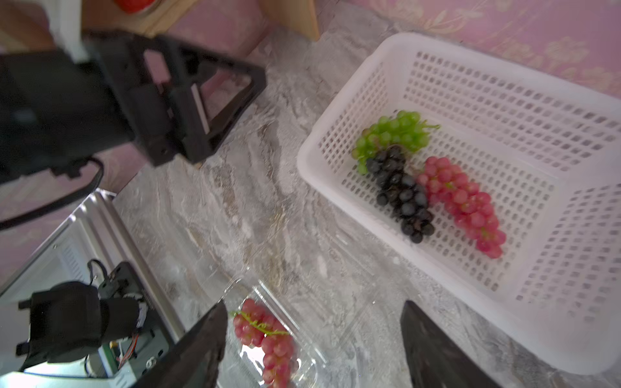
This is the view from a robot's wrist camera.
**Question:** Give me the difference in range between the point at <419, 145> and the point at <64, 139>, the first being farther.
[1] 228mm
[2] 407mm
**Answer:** [1]

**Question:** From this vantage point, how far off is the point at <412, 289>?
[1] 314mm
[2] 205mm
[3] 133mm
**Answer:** [1]

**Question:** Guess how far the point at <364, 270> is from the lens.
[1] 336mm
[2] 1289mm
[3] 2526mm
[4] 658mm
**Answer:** [1]

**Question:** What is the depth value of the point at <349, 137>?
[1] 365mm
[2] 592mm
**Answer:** [1]

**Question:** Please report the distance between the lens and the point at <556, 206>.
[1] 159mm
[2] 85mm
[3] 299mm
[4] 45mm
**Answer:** [3]

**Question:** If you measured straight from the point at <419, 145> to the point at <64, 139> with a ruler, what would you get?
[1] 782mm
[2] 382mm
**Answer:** [2]

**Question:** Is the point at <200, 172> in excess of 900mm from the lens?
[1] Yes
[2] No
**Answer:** [2]

